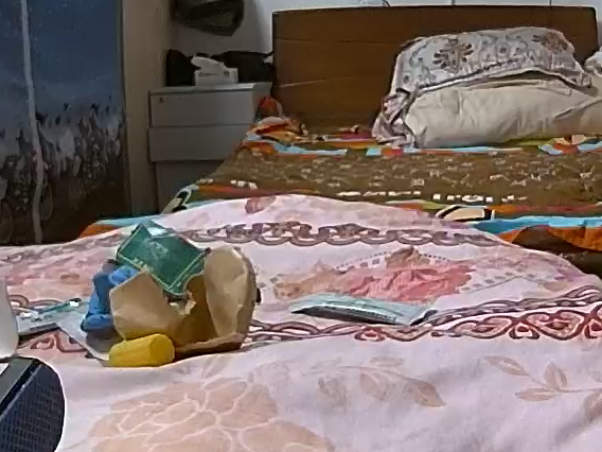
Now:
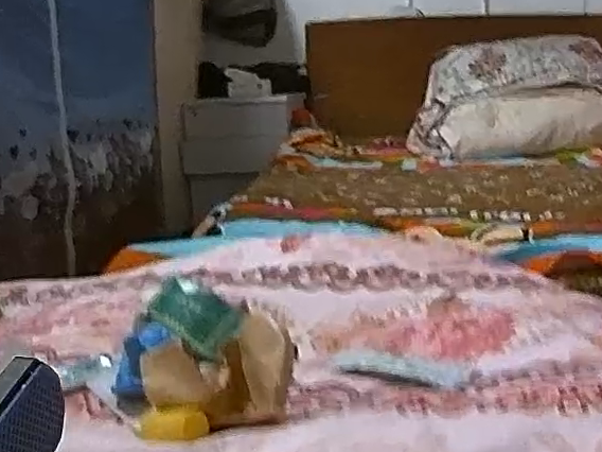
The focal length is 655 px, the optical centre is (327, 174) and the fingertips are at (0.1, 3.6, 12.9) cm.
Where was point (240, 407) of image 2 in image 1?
[203, 337]
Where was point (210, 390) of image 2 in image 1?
[176, 316]
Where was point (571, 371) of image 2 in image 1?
[524, 308]
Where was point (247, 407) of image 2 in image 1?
[210, 337]
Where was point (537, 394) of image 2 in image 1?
[491, 325]
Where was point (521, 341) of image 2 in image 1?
[477, 285]
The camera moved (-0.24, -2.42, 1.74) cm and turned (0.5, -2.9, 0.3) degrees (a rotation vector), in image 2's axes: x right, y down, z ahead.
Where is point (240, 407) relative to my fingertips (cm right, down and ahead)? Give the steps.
Same point in image 1: (203, 337)
Lens distortion: too large to triangulate
Depth ≈ 25.2 cm
Right of the camera ≈ -3.5 cm
Down from the camera ≈ 9.4 cm
Offset = (right, down, depth) - fingertips = (-3.5, 9.4, 25.2) - (0.1, 3.6, 12.9) = (-3.6, 5.8, 12.3) cm
Is that point where the fingertips would close? no
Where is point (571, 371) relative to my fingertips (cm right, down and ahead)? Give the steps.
Same point in image 1: (524, 308)
Lens distortion: too large to triangulate
Depth ≈ 27.0 cm
Right of the camera ≈ 11.0 cm
Down from the camera ≈ 8.8 cm
Offset = (right, down, depth) - fingertips = (11.0, 8.8, 27.0) - (0.1, 3.6, 12.9) = (10.9, 5.2, 14.1) cm
Is that point where the fingertips would close? no
